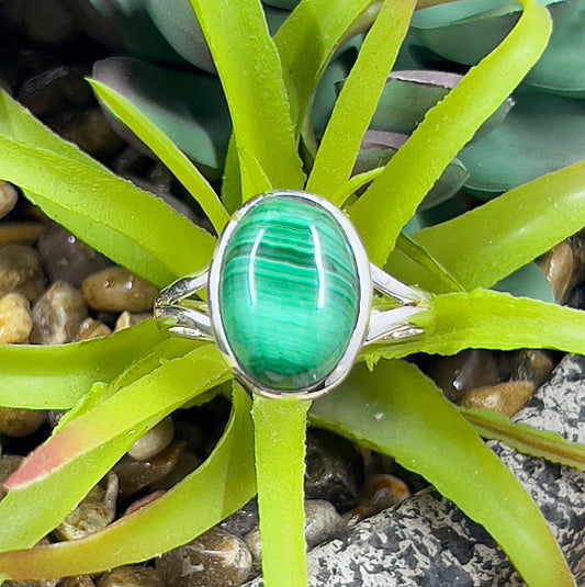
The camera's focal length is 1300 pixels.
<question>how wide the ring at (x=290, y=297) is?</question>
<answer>Around 1.9 cm</answer>
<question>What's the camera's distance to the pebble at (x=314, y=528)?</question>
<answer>Around 11.6 cm</answer>
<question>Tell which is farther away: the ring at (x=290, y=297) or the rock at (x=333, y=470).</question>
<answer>The rock</answer>
